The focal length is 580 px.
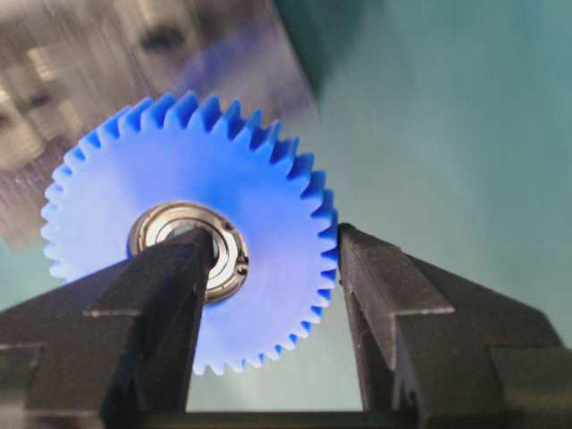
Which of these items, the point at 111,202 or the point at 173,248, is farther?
the point at 111,202

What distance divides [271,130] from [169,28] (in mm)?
91

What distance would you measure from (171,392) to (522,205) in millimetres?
195

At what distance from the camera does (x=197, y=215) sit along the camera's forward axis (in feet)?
0.510

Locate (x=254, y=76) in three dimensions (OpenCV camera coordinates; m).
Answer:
(-0.011, -0.058, 0.230)

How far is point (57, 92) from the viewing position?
231 mm

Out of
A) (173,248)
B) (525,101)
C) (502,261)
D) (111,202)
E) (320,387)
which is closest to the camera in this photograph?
(173,248)

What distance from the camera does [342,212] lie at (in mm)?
268

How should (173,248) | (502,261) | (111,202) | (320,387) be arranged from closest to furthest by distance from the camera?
(173,248)
(111,202)
(502,261)
(320,387)

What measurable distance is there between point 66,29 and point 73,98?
0.088ft

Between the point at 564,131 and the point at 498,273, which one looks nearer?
the point at 564,131

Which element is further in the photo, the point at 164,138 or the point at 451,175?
the point at 451,175

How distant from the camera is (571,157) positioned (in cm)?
24.8

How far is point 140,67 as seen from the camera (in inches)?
8.85

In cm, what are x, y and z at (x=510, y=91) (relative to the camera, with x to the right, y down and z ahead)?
(9.4, -5.4, 23.9)

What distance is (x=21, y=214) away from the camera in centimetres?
25.6

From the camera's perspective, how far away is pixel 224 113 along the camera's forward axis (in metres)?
0.144

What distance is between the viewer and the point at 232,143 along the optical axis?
143mm

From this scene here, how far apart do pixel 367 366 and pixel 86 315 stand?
0.061 m

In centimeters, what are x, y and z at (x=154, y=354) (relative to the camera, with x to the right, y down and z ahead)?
(-2.4, 2.4, 10.7)

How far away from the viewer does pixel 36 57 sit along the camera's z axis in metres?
0.224

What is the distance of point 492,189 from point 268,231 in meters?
0.144

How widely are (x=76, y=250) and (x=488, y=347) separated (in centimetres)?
11.7
